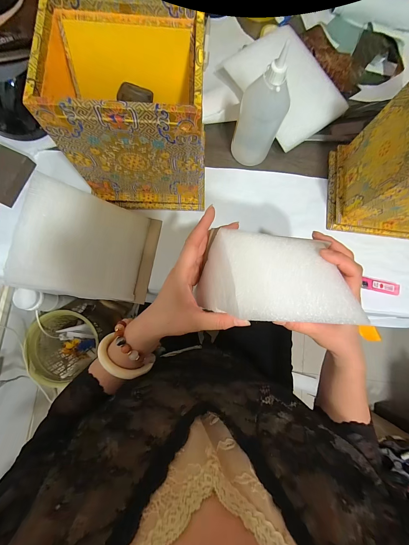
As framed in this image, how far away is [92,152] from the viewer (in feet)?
1.016

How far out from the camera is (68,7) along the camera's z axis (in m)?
0.268

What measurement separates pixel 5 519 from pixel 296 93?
2.288 ft

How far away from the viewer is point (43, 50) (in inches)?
10.06

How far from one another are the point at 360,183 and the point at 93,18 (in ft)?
1.443

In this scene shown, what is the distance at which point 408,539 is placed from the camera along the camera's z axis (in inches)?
7.67

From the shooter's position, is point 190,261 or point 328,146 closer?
point 190,261

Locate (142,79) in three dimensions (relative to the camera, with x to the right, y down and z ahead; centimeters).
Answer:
(-8.3, -25.8, 31.5)

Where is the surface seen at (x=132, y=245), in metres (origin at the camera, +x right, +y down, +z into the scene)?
(-0.130, -0.049, 0.425)

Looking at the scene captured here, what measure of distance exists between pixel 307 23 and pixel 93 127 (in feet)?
1.995

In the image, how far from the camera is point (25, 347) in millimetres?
826

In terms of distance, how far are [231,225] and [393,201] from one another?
0.270 m

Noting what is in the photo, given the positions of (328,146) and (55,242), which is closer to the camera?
(55,242)

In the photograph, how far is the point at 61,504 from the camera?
0.571 feet

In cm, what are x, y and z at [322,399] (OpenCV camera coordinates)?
(18.6, 19.9, 37.1)

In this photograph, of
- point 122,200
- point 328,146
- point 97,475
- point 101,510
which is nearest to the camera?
point 101,510

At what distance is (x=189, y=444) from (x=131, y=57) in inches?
17.56

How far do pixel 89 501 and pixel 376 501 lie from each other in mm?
253

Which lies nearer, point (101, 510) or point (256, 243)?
point (101, 510)

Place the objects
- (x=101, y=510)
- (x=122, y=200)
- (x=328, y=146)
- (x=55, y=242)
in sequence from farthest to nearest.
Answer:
(x=328, y=146) → (x=122, y=200) → (x=55, y=242) → (x=101, y=510)

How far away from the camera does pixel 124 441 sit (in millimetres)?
222

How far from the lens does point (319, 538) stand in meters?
0.171

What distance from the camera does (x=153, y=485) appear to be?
187 mm
